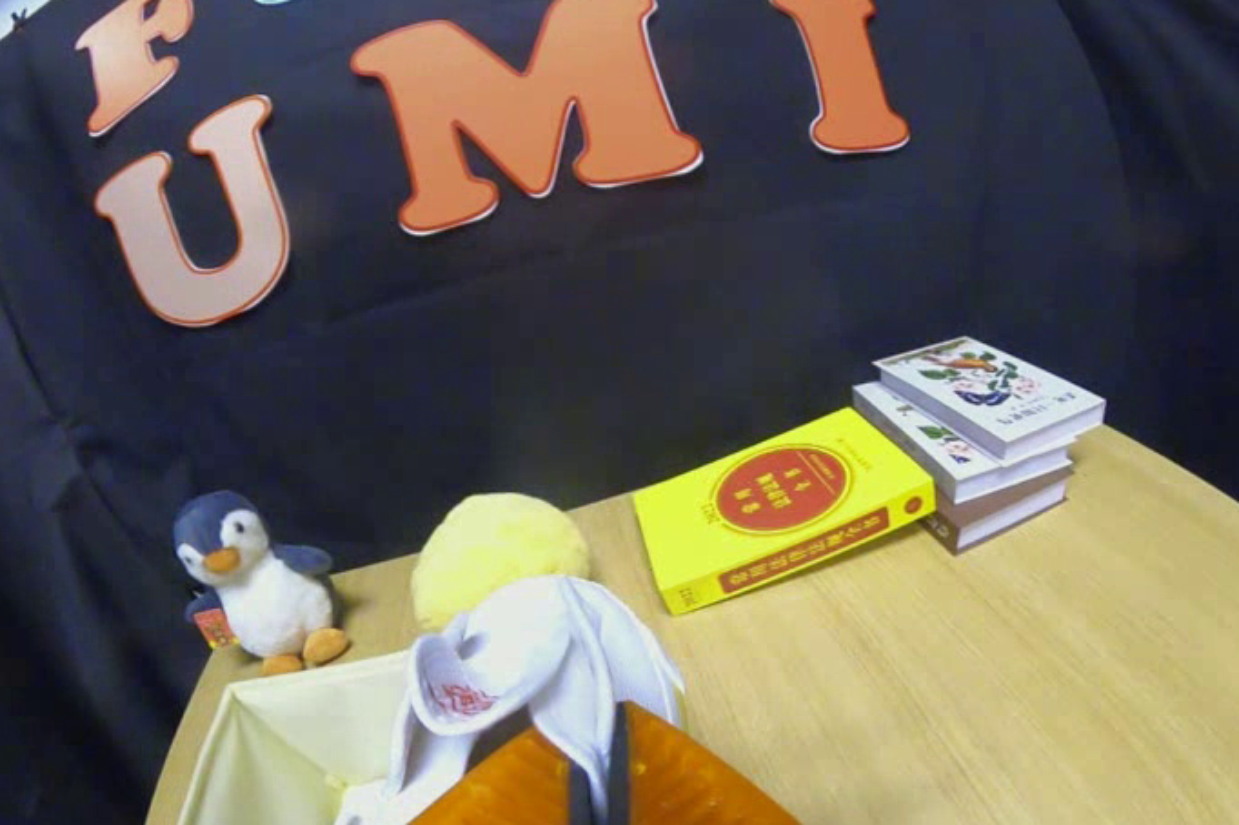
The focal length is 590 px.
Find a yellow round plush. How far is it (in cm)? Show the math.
Position in the image: (509, 536)
Endpoints: (413, 578), (574, 520)
Apparent span = √((574 - 413)² + (578 - 520)²) = 171 px
Physical span ≈ 15.4 cm
Depth = focal length · physical span / apparent span = 590 · 15.4 / 171 = 53.1 cm
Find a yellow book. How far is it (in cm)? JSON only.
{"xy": [823, 487], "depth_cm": 51.5}
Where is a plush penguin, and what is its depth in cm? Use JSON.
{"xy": [266, 578], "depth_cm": 53.4}
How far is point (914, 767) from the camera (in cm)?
29.4
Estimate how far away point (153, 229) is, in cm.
57.6
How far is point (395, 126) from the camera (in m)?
0.54
